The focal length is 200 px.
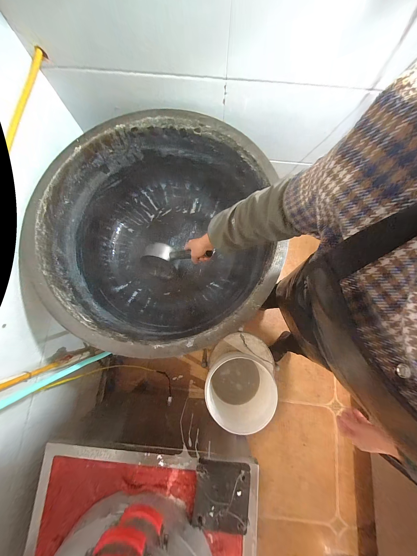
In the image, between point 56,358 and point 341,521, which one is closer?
point 56,358

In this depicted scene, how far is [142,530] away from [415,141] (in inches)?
31.25

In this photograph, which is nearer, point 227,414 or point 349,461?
point 227,414

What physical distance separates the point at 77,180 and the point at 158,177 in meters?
0.31

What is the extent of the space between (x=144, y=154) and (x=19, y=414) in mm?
1229

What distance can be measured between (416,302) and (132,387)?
1418 millimetres

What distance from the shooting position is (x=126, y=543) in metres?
0.41

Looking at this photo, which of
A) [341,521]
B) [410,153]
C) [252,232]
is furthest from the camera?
[341,521]

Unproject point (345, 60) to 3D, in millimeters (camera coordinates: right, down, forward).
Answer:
(383, -606, 545)

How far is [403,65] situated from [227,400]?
1199mm

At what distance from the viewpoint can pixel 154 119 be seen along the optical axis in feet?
2.19

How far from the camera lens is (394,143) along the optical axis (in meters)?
0.15

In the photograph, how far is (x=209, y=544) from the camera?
1.767 feet

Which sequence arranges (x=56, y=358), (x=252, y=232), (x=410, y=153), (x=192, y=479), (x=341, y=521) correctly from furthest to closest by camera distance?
1. (x=341, y=521)
2. (x=56, y=358)
3. (x=192, y=479)
4. (x=252, y=232)
5. (x=410, y=153)

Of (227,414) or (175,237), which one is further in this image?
(175,237)

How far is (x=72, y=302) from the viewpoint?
595 millimetres

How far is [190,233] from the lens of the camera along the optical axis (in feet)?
3.03

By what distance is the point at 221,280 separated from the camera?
85.5cm

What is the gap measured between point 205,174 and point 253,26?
0.57m

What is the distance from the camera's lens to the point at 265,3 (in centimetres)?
67.2

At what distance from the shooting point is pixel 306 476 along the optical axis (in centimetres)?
116.5

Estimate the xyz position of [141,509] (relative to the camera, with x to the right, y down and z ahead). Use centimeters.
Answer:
(-16.4, 57.1, 48.3)

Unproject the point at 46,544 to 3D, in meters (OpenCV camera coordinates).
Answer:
(-0.431, 0.707, 0.519)
